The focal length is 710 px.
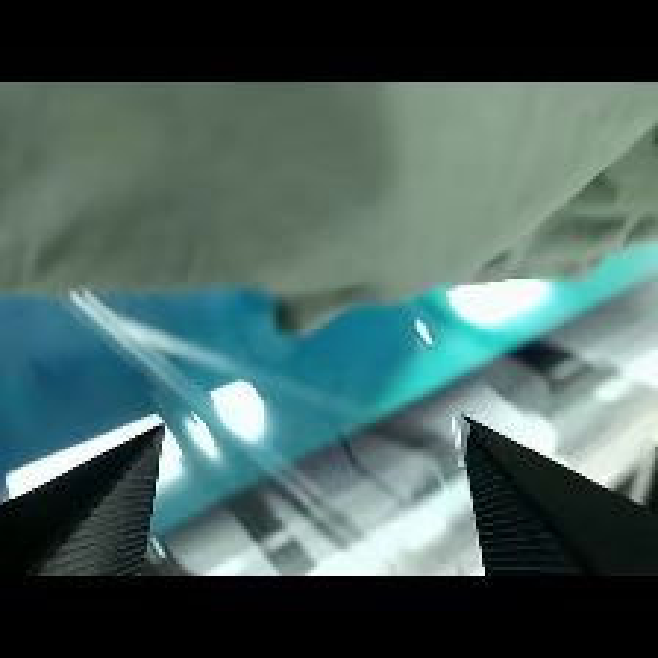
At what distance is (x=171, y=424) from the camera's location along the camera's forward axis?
0.992 feet

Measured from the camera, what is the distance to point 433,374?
41.5 centimetres

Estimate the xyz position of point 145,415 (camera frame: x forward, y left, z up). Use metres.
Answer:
(0.291, 0.066, -0.032)

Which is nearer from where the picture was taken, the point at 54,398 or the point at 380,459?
the point at 54,398

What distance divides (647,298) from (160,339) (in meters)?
0.430

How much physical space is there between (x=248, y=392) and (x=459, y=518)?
0.794ft

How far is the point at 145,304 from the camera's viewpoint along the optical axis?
269mm

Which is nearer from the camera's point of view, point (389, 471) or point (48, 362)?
point (48, 362)

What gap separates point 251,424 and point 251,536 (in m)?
0.070

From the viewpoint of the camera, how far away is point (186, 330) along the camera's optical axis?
28.7 cm

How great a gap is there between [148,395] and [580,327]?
34.2cm

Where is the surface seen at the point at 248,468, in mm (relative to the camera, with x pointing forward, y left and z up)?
(345, 28, -63)

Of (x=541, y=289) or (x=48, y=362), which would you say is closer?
(x=48, y=362)

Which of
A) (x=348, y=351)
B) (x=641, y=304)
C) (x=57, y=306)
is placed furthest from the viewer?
(x=641, y=304)

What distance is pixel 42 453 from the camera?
0.268 metres

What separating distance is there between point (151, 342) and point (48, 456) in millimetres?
58

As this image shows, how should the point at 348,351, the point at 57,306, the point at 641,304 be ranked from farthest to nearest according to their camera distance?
the point at 641,304 > the point at 348,351 > the point at 57,306

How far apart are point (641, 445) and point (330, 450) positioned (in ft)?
1.388

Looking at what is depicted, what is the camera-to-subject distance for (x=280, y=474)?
362mm

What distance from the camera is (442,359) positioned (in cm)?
41.5

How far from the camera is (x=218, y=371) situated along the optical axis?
0.307 meters

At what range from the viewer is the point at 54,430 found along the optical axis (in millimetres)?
267

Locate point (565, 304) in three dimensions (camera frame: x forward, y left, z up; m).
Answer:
(0.480, -0.176, 0.024)
